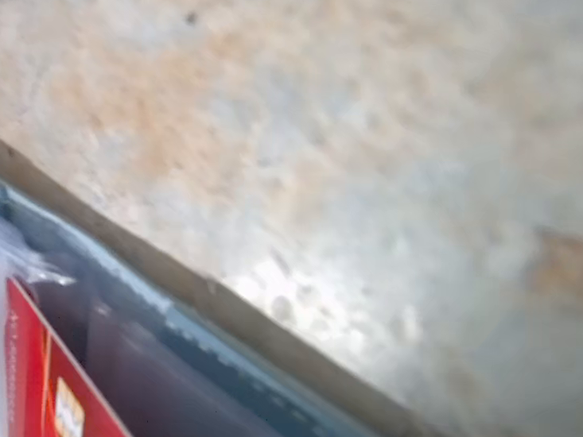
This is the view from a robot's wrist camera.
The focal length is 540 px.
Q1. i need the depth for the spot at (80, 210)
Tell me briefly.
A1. 3.6 inches.

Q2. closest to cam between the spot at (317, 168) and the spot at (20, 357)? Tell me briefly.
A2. The spot at (317, 168) is nearer the lens.

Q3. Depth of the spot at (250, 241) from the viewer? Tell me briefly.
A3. Depth: 3.0 inches.

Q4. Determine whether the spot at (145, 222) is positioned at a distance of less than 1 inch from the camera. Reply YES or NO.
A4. NO

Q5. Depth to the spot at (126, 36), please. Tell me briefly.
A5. It's 3.1 inches away.

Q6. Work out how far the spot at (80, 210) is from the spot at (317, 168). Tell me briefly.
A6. Somewhere around 1.8 inches.

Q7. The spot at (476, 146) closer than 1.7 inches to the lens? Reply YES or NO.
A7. NO

